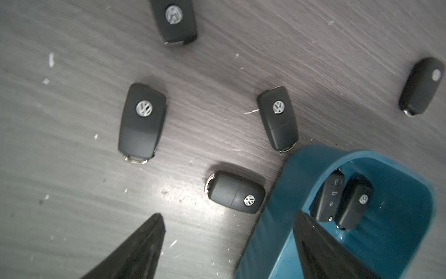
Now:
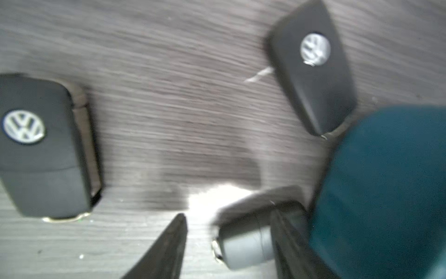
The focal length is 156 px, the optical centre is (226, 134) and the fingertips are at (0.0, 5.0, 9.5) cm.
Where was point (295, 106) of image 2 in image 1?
[267, 132]
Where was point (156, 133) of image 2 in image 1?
[193, 127]
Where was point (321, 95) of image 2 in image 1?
[280, 129]
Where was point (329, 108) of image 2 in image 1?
[283, 137]
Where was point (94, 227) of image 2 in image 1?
[140, 173]
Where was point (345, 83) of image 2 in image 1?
[292, 126]
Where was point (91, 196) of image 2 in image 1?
[153, 152]
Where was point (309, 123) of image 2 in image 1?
[273, 142]
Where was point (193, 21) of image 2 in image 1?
[226, 80]
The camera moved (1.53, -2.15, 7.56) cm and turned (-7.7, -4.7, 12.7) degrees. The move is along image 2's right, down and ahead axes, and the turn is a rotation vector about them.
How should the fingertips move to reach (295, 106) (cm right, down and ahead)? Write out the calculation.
Same point in image 1: (267, 132)
Lens distortion: small
Without the rotation = (267, 132) rotated by (7.7, 4.7, -12.7) degrees = (278, 100)
Disparity in x = 278 - 295 = -17 px
Pixels from centre = 278 - 226 = 52 px
Depth = (focal length * move right - pixels from centre * move ahead) / disparity = (156 * 1.53 - 52 * 7.56) / (-17) = (238.68 - 393.12) / (-17) = -154.44 / (-17) = 9.1 cm
Right of the camera = (x - centre x) * depth / focal length = (295 - 226) * 9.1 / 156 = 4.0 cm
Down from the camera = (y - centre y) * depth / focal length = (106 - 134) * 9.1 / 156 = -1.6 cm
From the fingertips = (right, down, depth) - fingertips = (4.0, -1.6, 9.1) - (0.0, 5.0, 9.5) = (4.0, -6.6, -0.4) cm
Would closing now pinch that exact spot? no
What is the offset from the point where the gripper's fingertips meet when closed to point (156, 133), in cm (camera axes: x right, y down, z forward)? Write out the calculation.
Same point in image 1: (193, 127)
Lens distortion: small
Without the rotation = (193, 127) rotated by (7.7, 4.7, -12.7) degrees = (203, 112)
Disparity in x = 203 - 156 = 47 px
Pixels from centre = 203 - 226 = -23 px
Depth = (focal length * move right - pixels from centre * move ahead) / disparity = (156 * 1.53 - (-23) * 7.56) / 47 = (238.68 - (-173.88)) / 47 = 412.56 / 47 = 8.8 cm
Right of the camera = (x - centre x) * depth / focal length = (156 - 226) * 8.8 / 156 = -3.9 cm
Down from the camera = (y - centre y) * depth / focal length = (133 - 134) * 8.8 / 156 = -0.1 cm
From the fingertips = (right, down, depth) - fingertips = (-3.9, -0.1, 8.8) - (0.0, 5.0, 9.5) = (-3.9, -5.1, -0.7) cm
Would closing now pinch that exact spot? no
